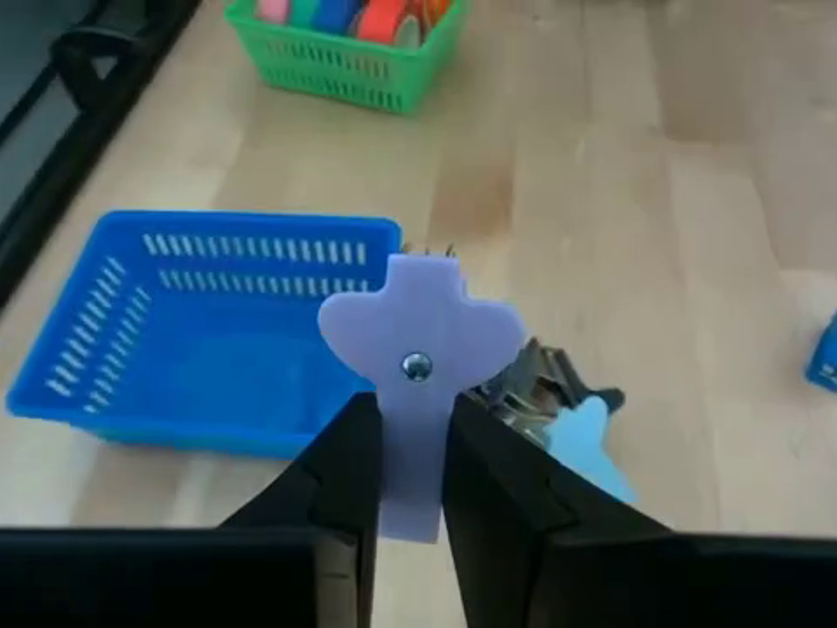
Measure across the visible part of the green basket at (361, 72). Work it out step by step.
Real size ≈ 14.2 cm
Edges: (251, 56), (449, 56)
Apparent size = 449 − 251 = 198 px
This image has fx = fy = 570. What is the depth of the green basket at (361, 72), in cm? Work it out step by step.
Distance = focal length × real size ÷ apparent size = 570 × 14.2 ÷ 198 = 40.9 cm
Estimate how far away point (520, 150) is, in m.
0.367
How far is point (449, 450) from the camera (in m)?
0.092
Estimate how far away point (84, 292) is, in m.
0.269
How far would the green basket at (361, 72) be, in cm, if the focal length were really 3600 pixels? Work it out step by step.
Distance = focal length × real size ÷ apparent size = 3600 × 14.2 ÷ 198 = 258.2 cm
